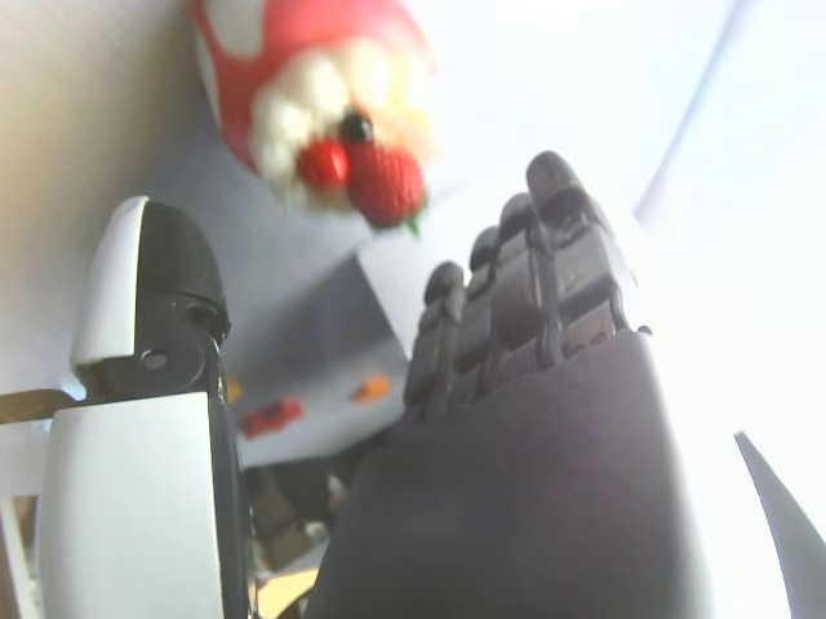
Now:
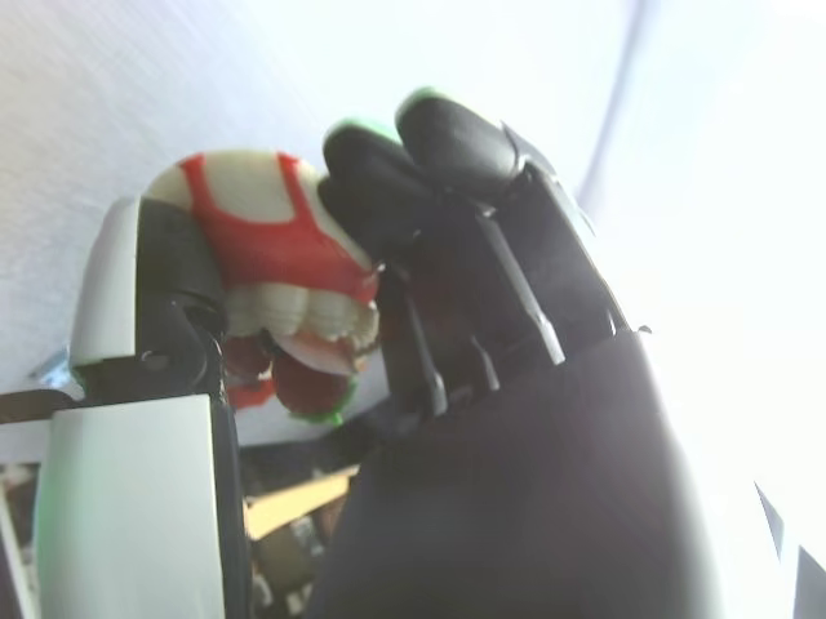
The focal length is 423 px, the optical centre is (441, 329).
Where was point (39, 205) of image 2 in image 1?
[9, 237]
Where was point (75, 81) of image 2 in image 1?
[42, 81]
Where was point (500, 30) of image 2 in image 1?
[588, 19]
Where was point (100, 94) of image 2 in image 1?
[77, 98]
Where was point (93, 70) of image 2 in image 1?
[66, 65]
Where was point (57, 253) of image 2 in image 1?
[39, 290]
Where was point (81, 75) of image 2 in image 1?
[50, 72]
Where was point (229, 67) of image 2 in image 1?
hidden
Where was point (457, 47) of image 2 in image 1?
[536, 39]
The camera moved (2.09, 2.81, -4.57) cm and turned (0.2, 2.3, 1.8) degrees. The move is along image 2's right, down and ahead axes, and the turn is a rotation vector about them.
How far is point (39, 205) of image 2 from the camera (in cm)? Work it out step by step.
Same point in image 1: (9, 237)
Lens distortion: too large to triangulate
Depth by eye ≈ 18.3 cm
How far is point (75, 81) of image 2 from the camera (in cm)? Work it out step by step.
Same point in image 1: (42, 81)
Lens distortion: too large to triangulate
Depth by eye ≈ 15.1 cm
